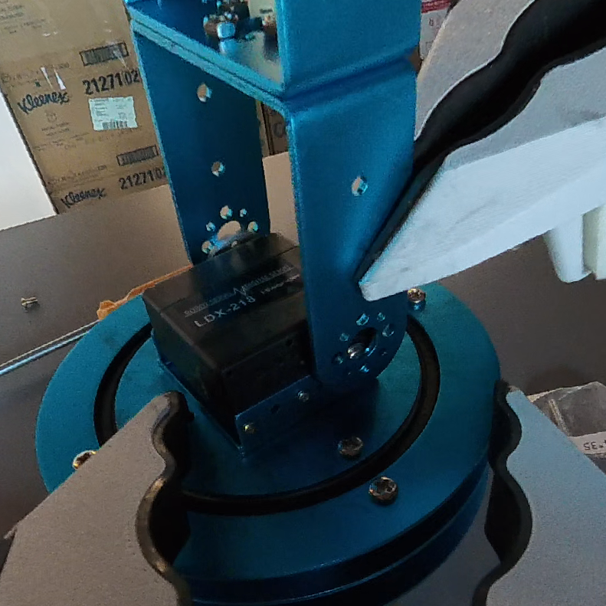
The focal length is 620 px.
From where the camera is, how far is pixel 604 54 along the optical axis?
0.121 m

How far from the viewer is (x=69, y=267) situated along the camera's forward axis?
375mm

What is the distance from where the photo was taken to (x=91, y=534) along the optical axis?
0.087m

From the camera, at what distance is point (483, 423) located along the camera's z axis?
13.7 cm

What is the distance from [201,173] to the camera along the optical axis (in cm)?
15.7

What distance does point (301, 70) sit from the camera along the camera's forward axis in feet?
0.325

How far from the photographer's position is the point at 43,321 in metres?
0.333

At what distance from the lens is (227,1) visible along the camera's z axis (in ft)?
0.412
